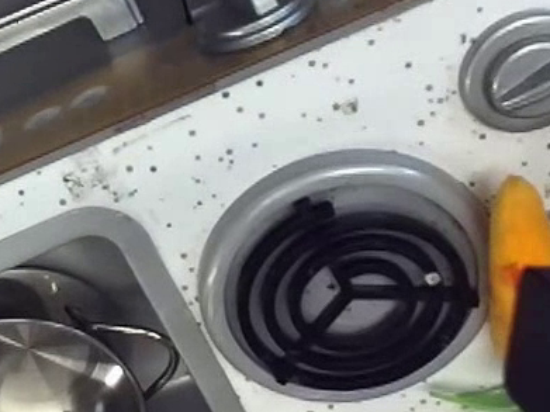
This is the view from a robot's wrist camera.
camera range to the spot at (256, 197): 469 mm.
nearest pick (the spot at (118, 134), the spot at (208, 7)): The spot at (118, 134).
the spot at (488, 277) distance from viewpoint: 491 mm.
